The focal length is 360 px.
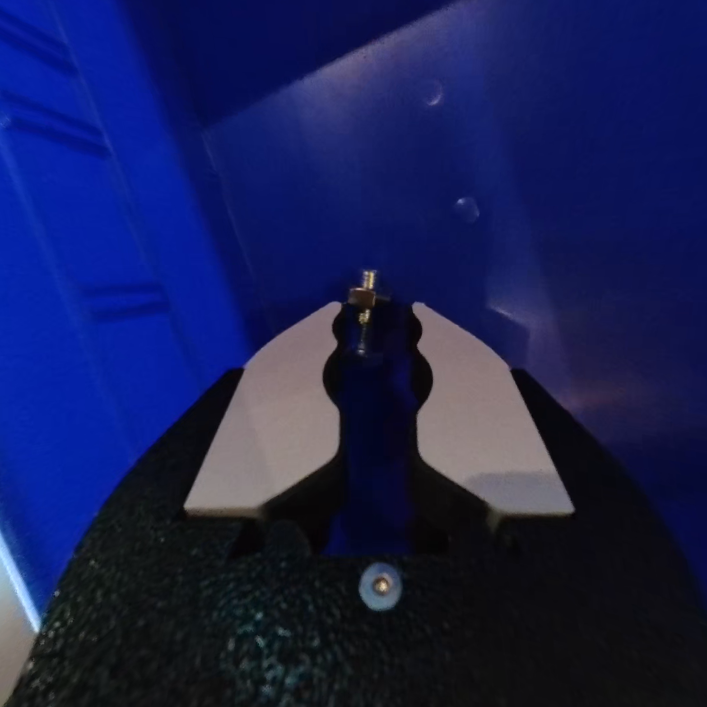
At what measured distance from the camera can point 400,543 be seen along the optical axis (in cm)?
17.5

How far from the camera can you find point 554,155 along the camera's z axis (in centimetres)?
12.1

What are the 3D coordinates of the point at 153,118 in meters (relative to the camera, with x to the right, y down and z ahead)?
(-0.072, -0.086, 0.133)

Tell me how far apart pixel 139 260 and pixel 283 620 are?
107 millimetres

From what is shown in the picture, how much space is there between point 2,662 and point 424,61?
306 mm

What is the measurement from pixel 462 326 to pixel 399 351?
0.028m

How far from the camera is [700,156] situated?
110mm

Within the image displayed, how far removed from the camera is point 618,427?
0.136 metres

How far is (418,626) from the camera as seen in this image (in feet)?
0.156

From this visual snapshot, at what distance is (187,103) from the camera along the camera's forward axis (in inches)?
5.89

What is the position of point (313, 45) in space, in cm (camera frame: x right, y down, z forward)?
(-1.4, -11.8, 13.3)

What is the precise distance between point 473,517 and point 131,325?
10.1cm

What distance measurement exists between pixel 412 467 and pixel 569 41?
14.7 cm

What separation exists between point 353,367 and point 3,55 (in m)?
0.136

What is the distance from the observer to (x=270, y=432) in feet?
0.260

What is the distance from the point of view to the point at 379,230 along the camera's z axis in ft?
0.470

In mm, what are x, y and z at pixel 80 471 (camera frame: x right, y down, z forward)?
(-61, 26, 88)

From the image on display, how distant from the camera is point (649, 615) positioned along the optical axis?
0.050 m
